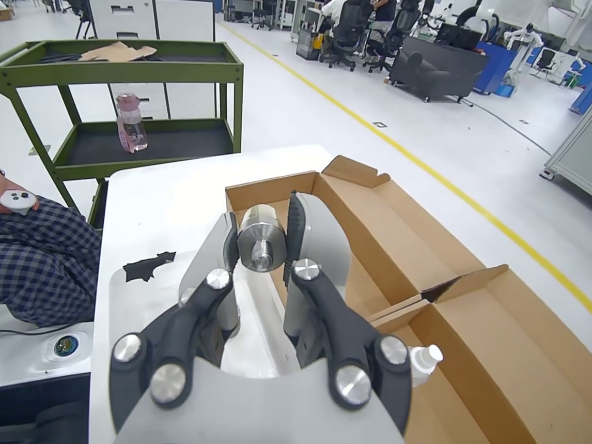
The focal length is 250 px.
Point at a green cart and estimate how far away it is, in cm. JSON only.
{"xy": [90, 152], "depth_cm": 93.1}
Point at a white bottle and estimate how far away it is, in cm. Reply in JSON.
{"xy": [425, 359], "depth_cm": 23.2}
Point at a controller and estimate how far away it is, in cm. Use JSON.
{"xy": [19, 201], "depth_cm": 53.4}
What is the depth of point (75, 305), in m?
0.583
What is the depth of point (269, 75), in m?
3.089
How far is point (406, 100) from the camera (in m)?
2.912
